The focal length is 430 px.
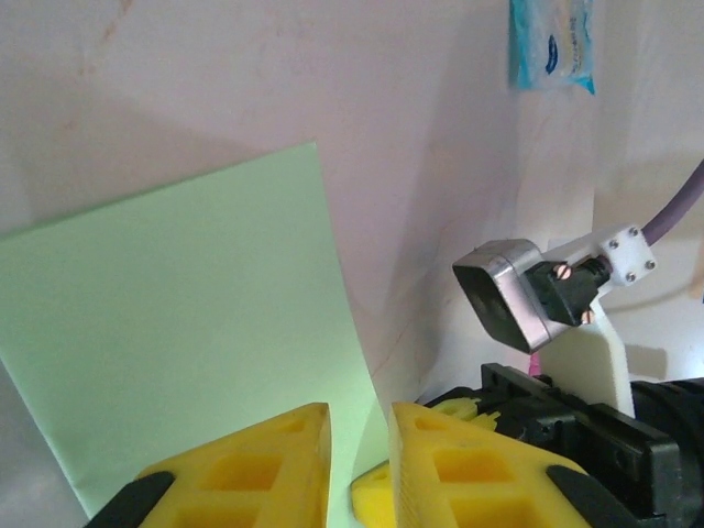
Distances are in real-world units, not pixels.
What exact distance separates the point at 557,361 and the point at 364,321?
89mm

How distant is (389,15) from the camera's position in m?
0.17

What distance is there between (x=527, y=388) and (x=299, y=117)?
147mm

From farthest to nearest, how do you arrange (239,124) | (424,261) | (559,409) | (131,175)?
(424,261)
(559,409)
(239,124)
(131,175)

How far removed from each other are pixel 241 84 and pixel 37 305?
73 millimetres

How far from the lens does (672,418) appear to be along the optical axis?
173 millimetres

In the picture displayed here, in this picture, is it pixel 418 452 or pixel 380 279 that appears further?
pixel 380 279

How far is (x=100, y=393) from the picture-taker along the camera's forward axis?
96mm

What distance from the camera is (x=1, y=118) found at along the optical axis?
78 mm

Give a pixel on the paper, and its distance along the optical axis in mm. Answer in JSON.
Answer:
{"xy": [176, 330], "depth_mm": 110}

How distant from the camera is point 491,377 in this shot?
21.4 cm

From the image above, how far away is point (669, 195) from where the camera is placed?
55.4 centimetres

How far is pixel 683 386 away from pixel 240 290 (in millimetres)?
200

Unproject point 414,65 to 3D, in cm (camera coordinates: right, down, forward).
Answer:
(2.6, -8.4, 18.3)

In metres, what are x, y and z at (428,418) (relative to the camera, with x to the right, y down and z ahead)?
(0.014, 0.029, 0.082)

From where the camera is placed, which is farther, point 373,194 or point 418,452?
point 373,194

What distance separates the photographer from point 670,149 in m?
0.54

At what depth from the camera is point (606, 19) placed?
1.654 ft
